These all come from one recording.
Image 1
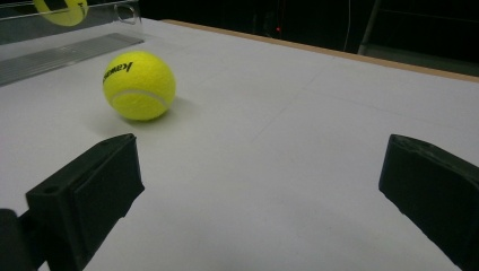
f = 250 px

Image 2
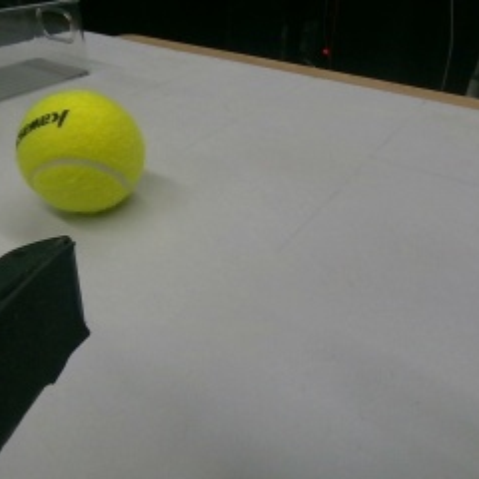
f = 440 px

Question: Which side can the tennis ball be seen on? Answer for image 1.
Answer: left

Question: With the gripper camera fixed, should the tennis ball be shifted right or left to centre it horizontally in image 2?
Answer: right

